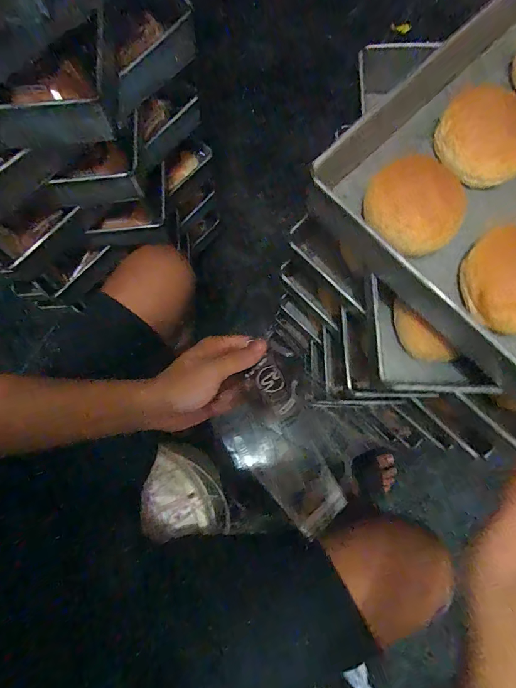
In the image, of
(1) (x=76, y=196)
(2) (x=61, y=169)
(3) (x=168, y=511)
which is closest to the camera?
(2) (x=61, y=169)

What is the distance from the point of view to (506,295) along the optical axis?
333mm

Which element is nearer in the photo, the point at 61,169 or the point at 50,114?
the point at 50,114

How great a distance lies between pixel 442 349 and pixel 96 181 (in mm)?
476

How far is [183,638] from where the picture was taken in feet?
1.558

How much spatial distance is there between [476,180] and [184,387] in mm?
360

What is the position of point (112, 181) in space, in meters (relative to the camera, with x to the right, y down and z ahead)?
(-0.194, -0.217, 0.486)

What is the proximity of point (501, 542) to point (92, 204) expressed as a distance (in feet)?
1.925

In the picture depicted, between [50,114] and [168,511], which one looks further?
[168,511]

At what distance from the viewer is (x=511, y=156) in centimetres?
35.6

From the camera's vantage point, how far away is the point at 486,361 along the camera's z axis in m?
0.361

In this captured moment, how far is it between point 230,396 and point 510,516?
9.34 inches

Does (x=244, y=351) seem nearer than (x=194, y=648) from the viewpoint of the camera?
Yes

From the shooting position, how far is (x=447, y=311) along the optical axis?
372 millimetres

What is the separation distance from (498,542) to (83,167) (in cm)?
55.1

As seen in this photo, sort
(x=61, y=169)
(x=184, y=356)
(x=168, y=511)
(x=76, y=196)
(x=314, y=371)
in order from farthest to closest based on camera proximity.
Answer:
1. (x=314, y=371)
2. (x=168, y=511)
3. (x=76, y=196)
4. (x=61, y=169)
5. (x=184, y=356)

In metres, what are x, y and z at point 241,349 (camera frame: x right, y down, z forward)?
(-0.016, 0.006, 0.363)

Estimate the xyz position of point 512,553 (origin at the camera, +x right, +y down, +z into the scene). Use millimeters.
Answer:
(140, 116, 199)

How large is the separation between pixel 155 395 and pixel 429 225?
0.997ft

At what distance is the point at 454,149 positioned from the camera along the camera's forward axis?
0.361 meters

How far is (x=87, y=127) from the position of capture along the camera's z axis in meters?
0.394

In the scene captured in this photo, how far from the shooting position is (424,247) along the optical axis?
0.355 meters

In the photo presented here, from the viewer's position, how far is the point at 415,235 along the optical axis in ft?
1.139
